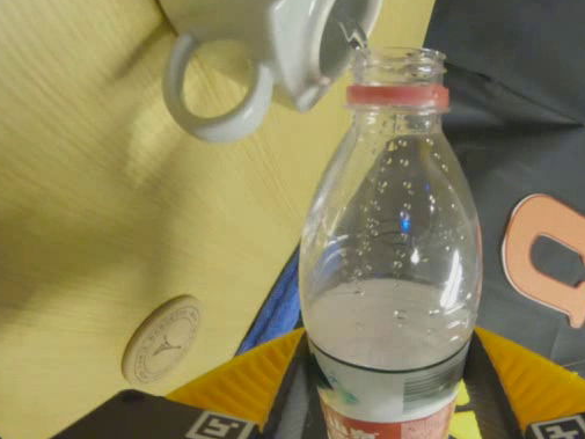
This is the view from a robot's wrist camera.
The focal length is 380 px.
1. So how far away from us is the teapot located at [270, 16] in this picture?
12.0cm
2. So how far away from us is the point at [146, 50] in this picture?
15.9cm
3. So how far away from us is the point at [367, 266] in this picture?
10.0cm
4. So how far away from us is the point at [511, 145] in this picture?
67.4cm
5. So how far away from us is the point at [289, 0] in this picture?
11.8cm
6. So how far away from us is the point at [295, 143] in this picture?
34.8cm
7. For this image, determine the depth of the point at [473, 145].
70.3cm
